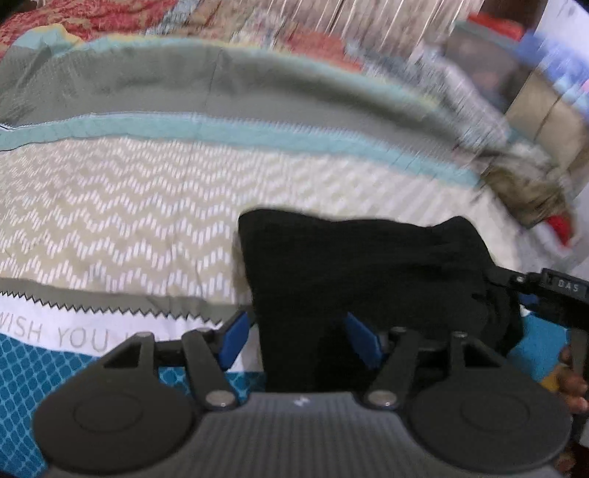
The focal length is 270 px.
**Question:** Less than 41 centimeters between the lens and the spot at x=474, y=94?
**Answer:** No.

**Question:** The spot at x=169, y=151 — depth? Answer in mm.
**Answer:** 340 millimeters.

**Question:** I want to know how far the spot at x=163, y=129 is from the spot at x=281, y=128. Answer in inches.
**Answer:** 8.2 inches.

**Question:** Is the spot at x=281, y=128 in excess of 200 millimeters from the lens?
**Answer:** Yes.

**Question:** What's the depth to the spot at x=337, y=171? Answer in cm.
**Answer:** 41.1 centimeters.

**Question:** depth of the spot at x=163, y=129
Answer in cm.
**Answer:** 37.1 centimeters.

